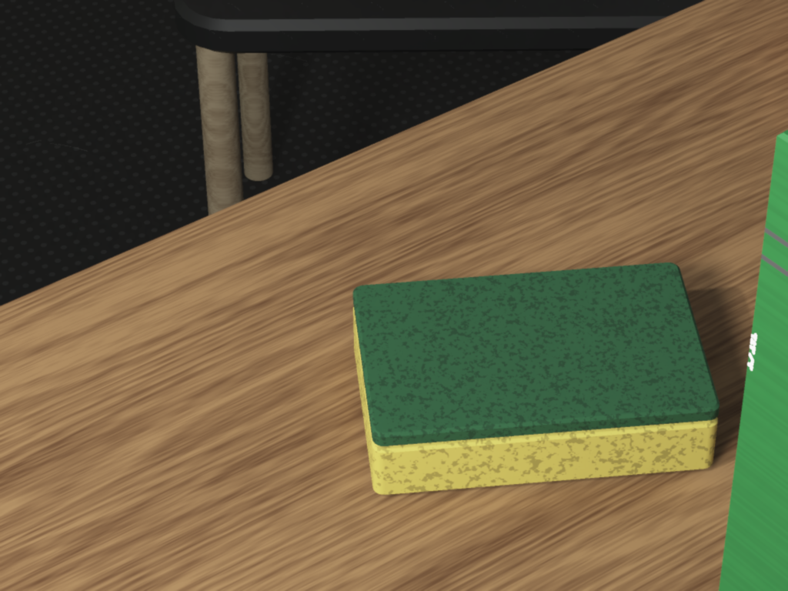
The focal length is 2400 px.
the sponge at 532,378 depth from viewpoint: 770 millimetres.
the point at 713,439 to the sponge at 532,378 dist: 62 millimetres.
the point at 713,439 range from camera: 770 millimetres.
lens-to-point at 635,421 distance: 759 millimetres.
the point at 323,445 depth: 789 millimetres.
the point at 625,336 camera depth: 784 millimetres.
